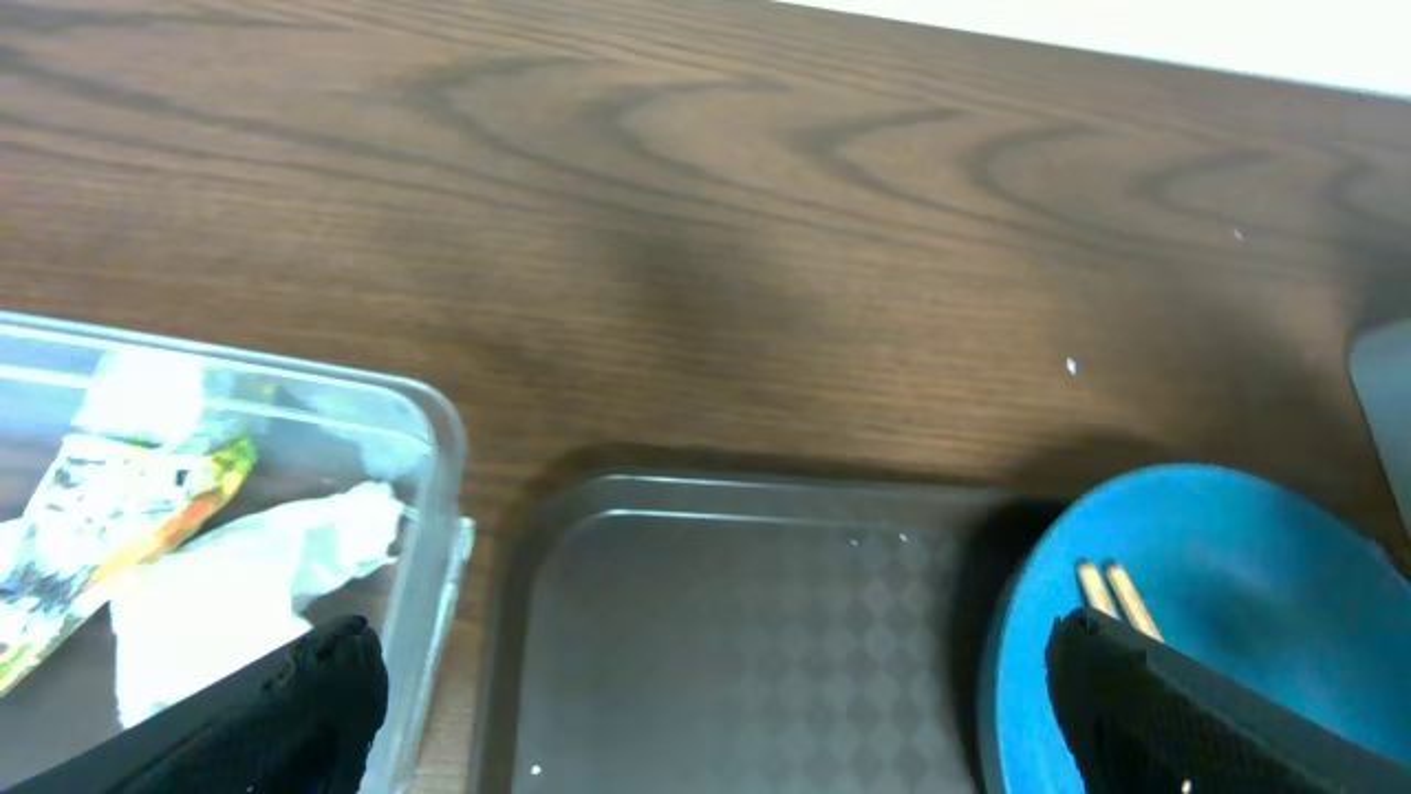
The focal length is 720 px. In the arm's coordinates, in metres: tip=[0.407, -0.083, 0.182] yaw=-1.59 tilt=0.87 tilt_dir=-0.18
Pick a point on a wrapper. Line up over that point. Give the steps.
Wrapper: at (133, 497)
Where the gripper would land: (608, 681)
Offset right in the picture: about -0.152 m
Offset up in the picture: about 0.049 m
Picture right, in the arm's axes = (cos(yaw), sin(yaw)) = (cos(-1.59), sin(-1.59)) = (-0.019, -1.000)
Picture up, in the arm's axes = (-sin(yaw), cos(yaw)) = (1.000, -0.019)
Move = offset right * picture right + offset up * picture up = -0.152 * (-0.019, -1.000) + 0.049 * (1.000, -0.019) = (0.052, 0.151) m
Goal = tip + move = (0.407, -0.083) + (0.052, 0.151) = (0.459, 0.068) m
Length of the move = sqrt(0.052^2 + 0.151^2) = 0.160 m
Lined up already (within 0.02 m)? 0.160 >= 0.02, so no
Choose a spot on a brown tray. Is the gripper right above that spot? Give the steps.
Brown tray: at (750, 596)
Where the gripper would land: (608, 681)
Offset right in the picture: about 0.054 m
Offset up in the picture: about 0.032 m
Picture right, in the arm's axes = (cos(yaw), sin(yaw)) = (cos(-1.59), sin(-1.59)) = (-0.019, -1.000)
Picture up, in the arm's axes = (-sin(yaw), cos(yaw)) = (1.000, -0.019)
Move = offset right * picture right + offset up * picture up = 0.054 * (-0.019, -1.000) + 0.032 * (1.000, -0.019) = (0.031, -0.055) m
Goal = tip + move = (0.407, -0.083) + (0.031, -0.055) = (0.438, -0.138) m
Length of the move = sqrt(0.031^2 + (-0.055)^2) = 0.063 m
Lined up (within 0.02 m)? 0.063 >= 0.02, so no
